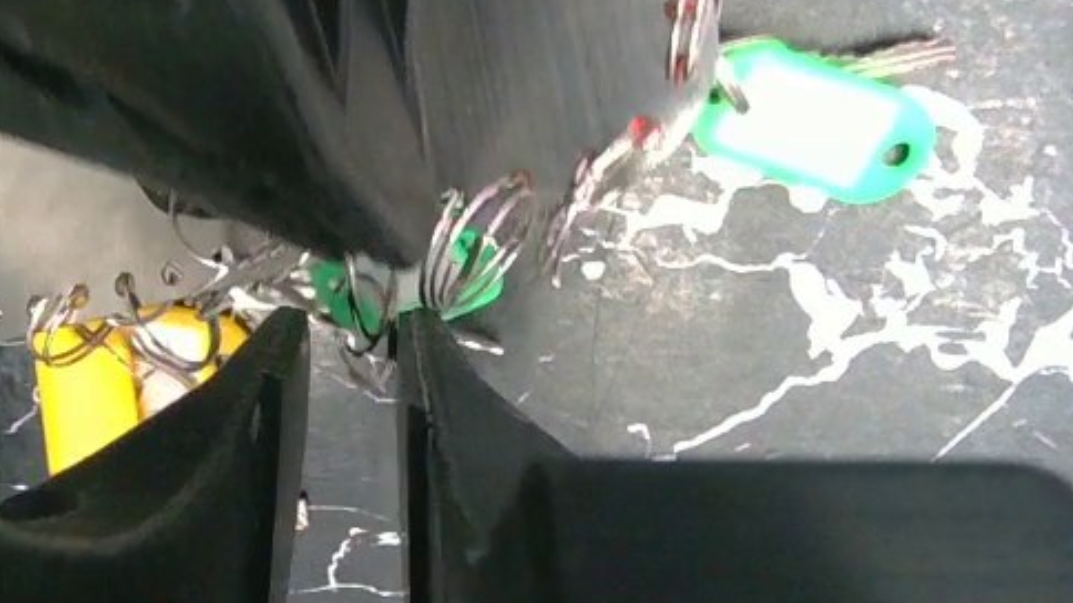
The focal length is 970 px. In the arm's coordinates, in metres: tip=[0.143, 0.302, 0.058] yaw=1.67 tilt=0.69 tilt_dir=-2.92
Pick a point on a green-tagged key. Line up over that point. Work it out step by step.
Green-tagged key: at (836, 136)
Where the gripper would land: (378, 260)
Offset right in the image ≈ 0.083 m
Offset up in the image ≈ 0.027 m
Image right, in the arm's axes = (cos(yaw), sin(yaw)) = (cos(1.67), sin(1.67)) = (-0.099, 0.995)
Image up, in the arm's axes = (-sin(yaw), cos(yaw)) = (-0.995, -0.099)
Move = offset right · image right + offset up · image up = 0.083 · (-0.099, 0.995) + 0.027 · (-0.995, -0.099) = (-0.035, 0.080) m
Goal = tip + move = (0.143, 0.302) + (-0.035, 0.080) = (0.108, 0.382) m
Length of the move = √((-0.035)² + 0.080²) = 0.087 m
Lined up before moving (within 0.02 m)? 0.087 ≥ 0.02, so no
